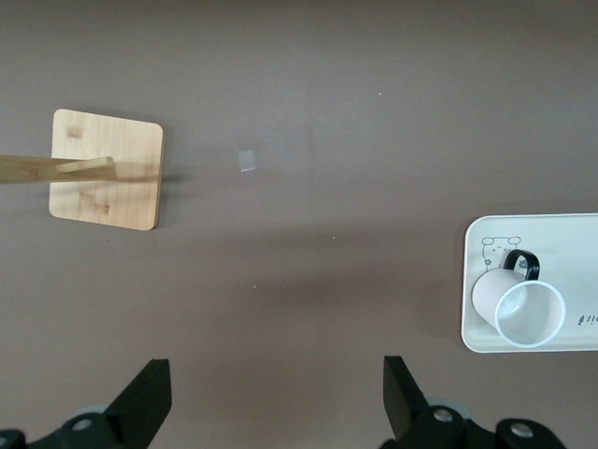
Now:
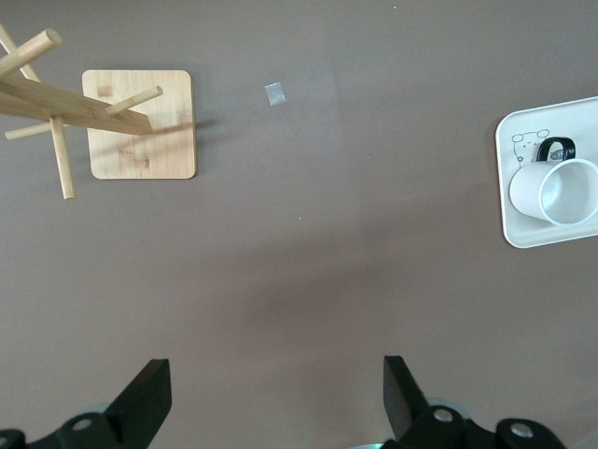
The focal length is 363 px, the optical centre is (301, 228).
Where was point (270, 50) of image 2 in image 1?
[248, 117]
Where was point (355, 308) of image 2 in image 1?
[299, 385]
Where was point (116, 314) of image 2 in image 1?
[53, 354]
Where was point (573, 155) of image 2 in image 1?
[536, 274]
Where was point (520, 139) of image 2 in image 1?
[491, 243]
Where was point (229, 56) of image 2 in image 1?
[205, 116]
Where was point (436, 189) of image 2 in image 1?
[398, 279]
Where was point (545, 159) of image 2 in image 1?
[512, 268]
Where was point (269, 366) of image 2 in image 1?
[203, 429]
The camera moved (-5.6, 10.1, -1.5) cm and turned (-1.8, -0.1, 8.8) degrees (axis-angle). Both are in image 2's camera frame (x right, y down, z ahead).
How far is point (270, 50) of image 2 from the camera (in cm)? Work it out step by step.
Same point in image 1: (248, 117)
Lens distortion: small
Corrected for the turn = (248, 117) rotated by (1.8, 0.1, -8.8) degrees = (231, 114)
Shift in y = 114 - 50 = 64 px
Pixels from centre = 114 - 228 = -114 px
Depth = (focal length * move down - pixels from centre * move ahead) / shift = (363 * 10.1 - (-114) * (-1.5)) / 64 = (3666.3 - 171) / 64 = 3495.3 / 64 = 54.6 cm
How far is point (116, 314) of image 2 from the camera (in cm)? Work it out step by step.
Same point in image 1: (53, 354)
Lens distortion: small
Corrected for the turn = (53, 354) rotated by (1.8, 0.1, -8.8) degrees = (78, 377)
Shift in y = 377 - 314 = 63 px
Pixels from centre = 377 - 228 = 149 px
Depth = (focal length * move down - pixels from centre * move ahead) / shift = (363 * 10.1 - 149 * (-1.5)) / 63 = (3666.3 - (-223.5)) / 63 = 3889.8 / 63 = 61.7 cm
